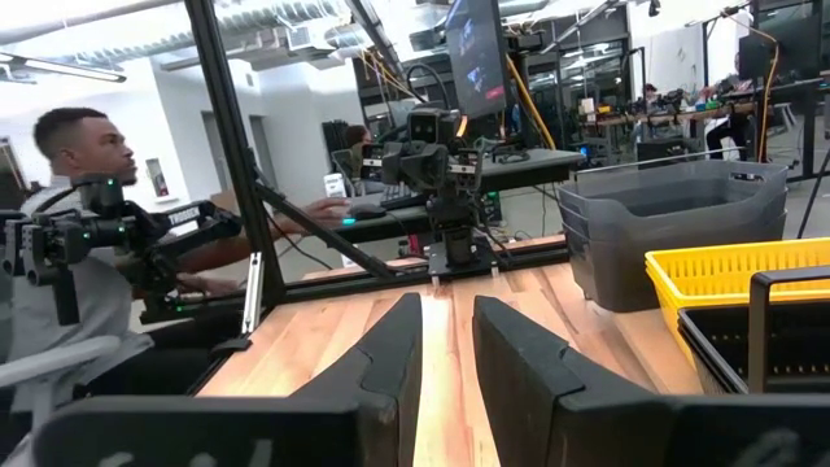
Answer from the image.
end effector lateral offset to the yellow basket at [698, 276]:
Right: 26 centimeters.
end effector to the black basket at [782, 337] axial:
14 centimeters.
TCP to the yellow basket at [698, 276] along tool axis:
26 centimeters.
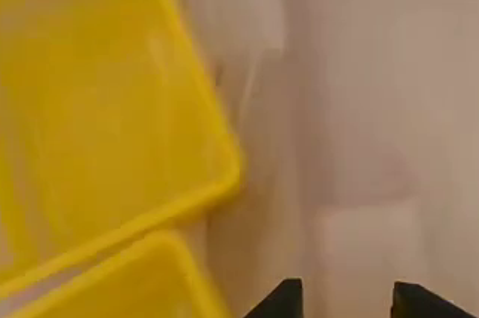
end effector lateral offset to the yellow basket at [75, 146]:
Left: 13 centimeters.
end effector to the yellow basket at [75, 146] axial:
14 centimeters.
